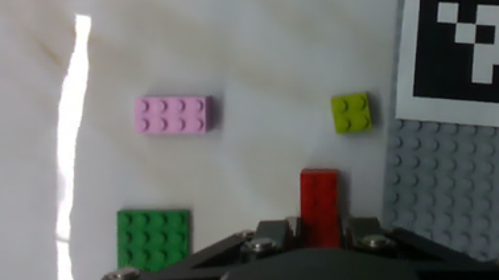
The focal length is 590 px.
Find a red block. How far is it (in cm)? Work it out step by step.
Position in the image: (320, 194)
Edge pixels: (301, 209), (336, 208)
Size in pixels = sqrt((336 - 301)^2 + (209 - 208)^2) = 35 px
True size: about 1.5 cm
Depth = focal length * true size / size in pixels = 590 * 1.5 / 35 = 25.3 cm
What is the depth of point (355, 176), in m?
0.266
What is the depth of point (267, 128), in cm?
26.9
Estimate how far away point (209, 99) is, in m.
0.268
